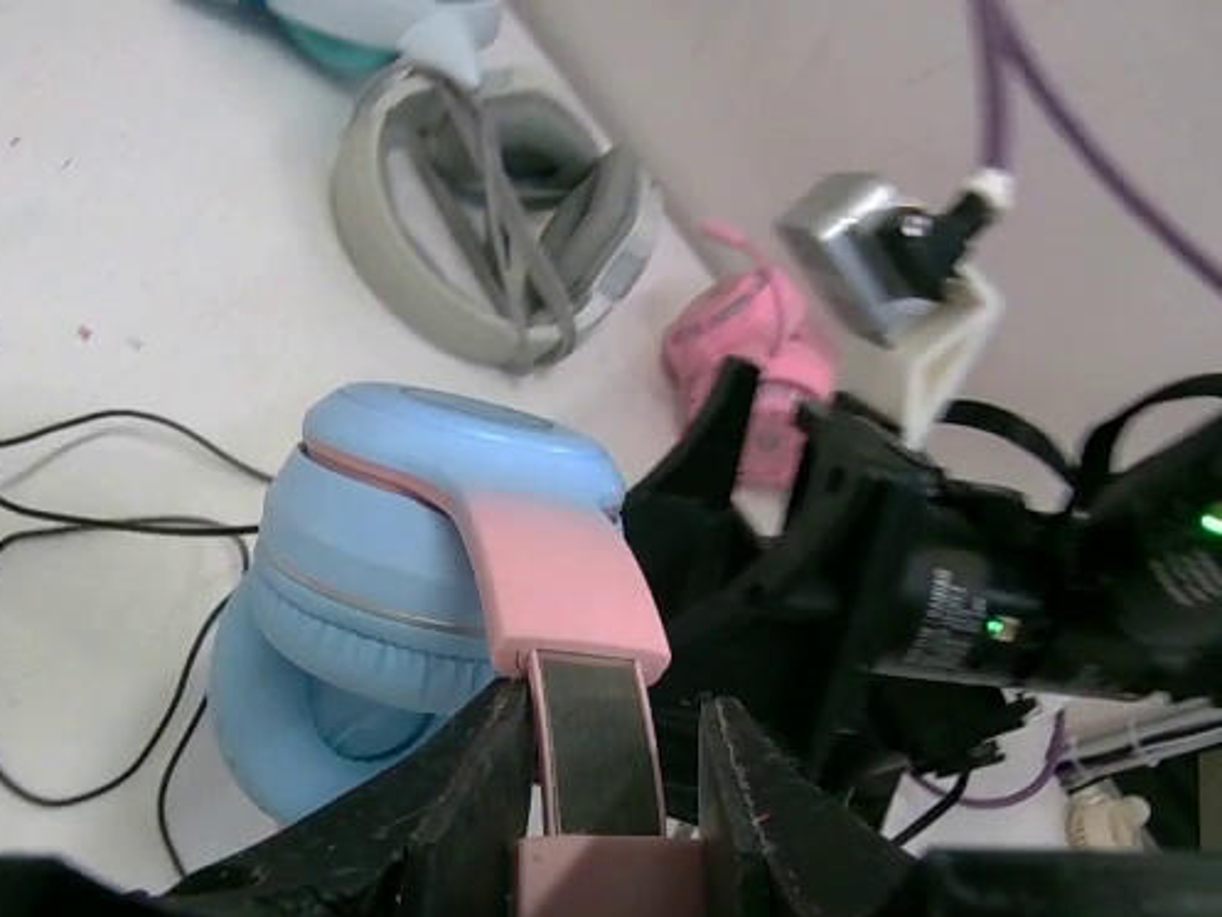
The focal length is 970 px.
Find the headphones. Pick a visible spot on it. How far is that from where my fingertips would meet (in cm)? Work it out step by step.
Where the fingertips would meet: pixel (612, 707), depth ≈ 14.9 cm
Headphones: pixel (549, 293), depth ≈ 56.4 cm
Ahead = object depth − fingertip depth = 56.4 − 14.9 = 41.5 cm
Right of the fingertips ≈ -5.4 cm
Down from the fingertips ≈ -19.5 cm
Straight-line distance = √(ahead² + right² + down²) = √(41.5² + (-5.4)² + (-19.5)²) = 46.2 cm
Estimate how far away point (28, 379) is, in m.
0.388
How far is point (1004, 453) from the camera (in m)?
0.799
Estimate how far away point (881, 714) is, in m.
0.581
